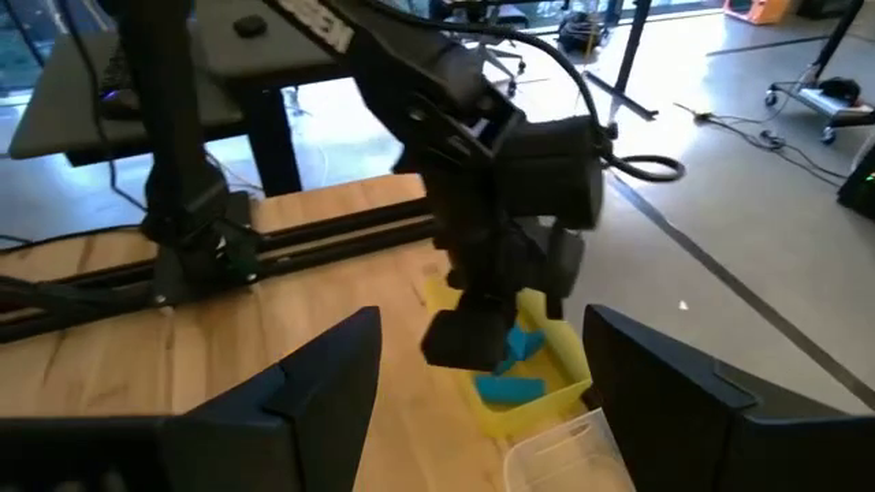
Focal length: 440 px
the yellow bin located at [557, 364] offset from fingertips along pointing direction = 13 in.
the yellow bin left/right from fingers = Right 5 in.
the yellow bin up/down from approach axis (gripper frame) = Down 10 in.
